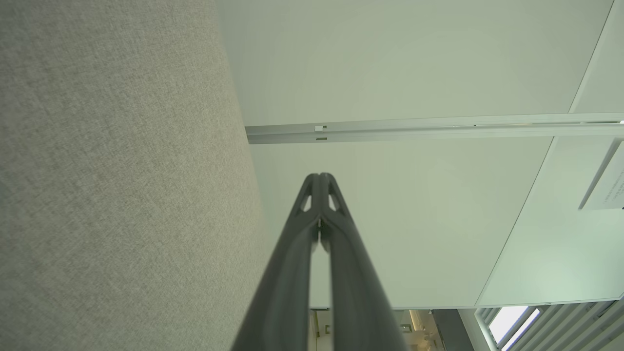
Input: distance from camera to point [305, 71]?
[A] 24.5 in
[B] 53.3 in
[C] 252.2 in
[D] 116.0 in
Output: [A]
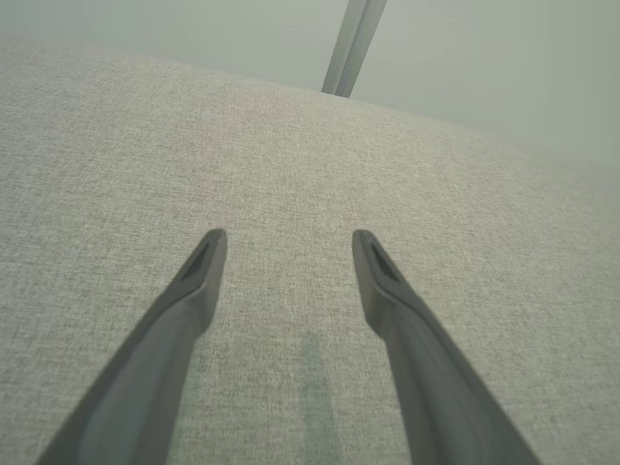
Input: distance from camera to point [401, 148]?
[A] 11.1 in
[B] 7.7 in
Output: [A]
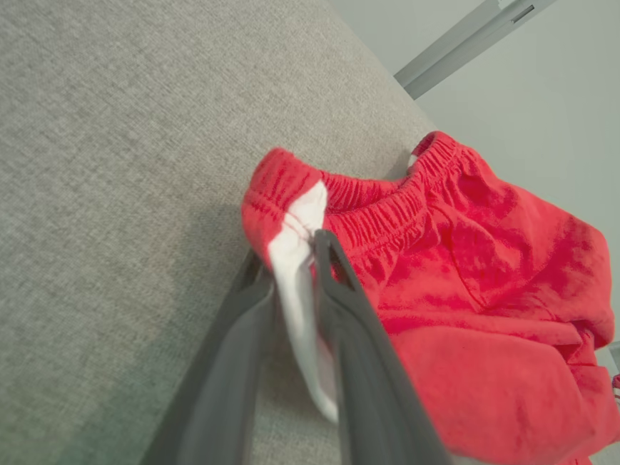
Input: distance from camera to point [539, 254]?
[A] 13.7 in
[B] 8.1 in
Output: [B]
